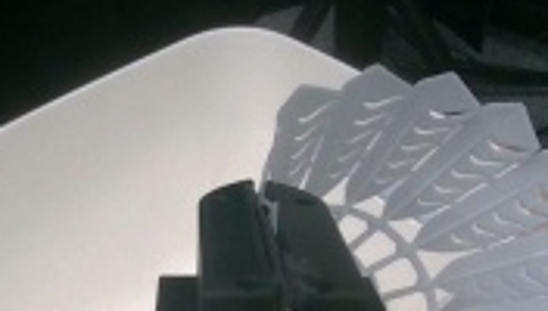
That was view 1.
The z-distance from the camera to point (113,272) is 37 centimetres.
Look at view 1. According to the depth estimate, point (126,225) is 36 centimetres from the camera.
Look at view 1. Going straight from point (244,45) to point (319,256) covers 26 centimetres.
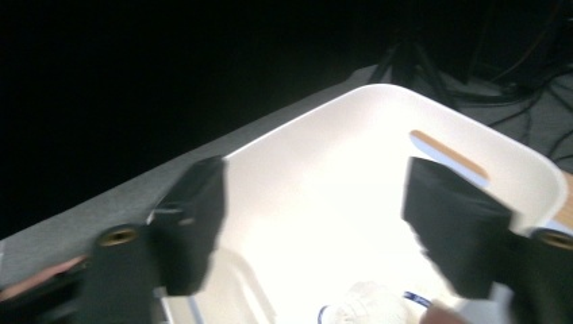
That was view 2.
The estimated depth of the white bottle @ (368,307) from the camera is 29 centimetres.
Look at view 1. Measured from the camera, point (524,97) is 159 centimetres away.
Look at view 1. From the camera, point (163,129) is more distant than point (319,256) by 26 centimetres.
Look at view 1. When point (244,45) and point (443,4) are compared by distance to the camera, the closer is point (244,45).
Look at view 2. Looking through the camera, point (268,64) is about 125 centimetres away.
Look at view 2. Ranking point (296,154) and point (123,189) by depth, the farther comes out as point (123,189).
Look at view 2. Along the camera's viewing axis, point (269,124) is 139 centimetres out.
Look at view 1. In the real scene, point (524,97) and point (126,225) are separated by 138 centimetres, point to point.
